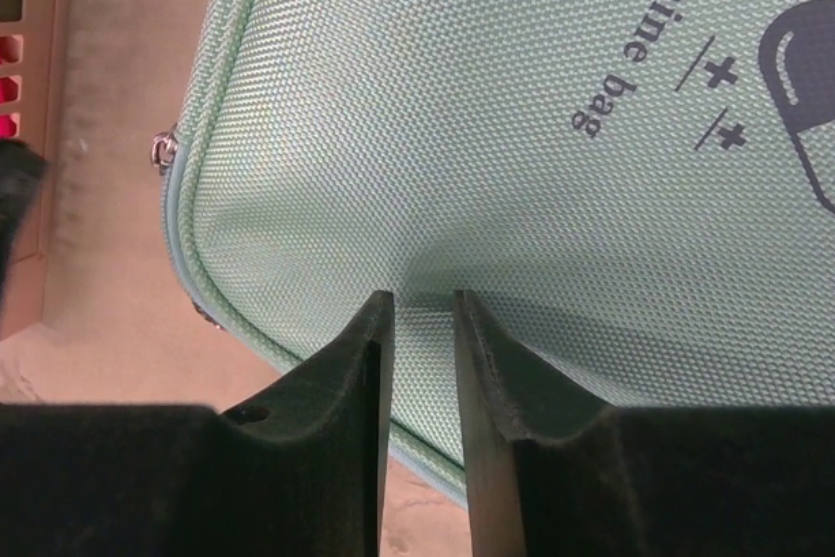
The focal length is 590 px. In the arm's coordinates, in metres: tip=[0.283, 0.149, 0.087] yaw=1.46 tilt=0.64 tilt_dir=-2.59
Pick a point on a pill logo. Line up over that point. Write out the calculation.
Pill logo: pixel (823, 60)
Where the gripper would land: (425, 300)
Error right in the image ~ 0.074 m
Error up in the image ~ 0.063 m
Image right, in the arm's axes = (cos(yaw), sin(yaw)) = (cos(1.46), sin(1.46)) = (0.111, 0.994)
Image up, in the arm's axes = (-sin(yaw), cos(yaw)) = (-0.994, 0.111)
Move = error right * image right + error up * image up = 0.074 * (0.111, 0.994) + 0.063 * (-0.994, 0.111) = (-0.054, 0.081) m
Target = tip + move = (0.283, 0.149) + (-0.054, 0.081) = (0.229, 0.230) m
Length of the move = sqrt((-0.054)**2 + 0.081**2) = 0.097 m
Lined up before moving (within 0.02 m)? 0.097 >= 0.02, so no
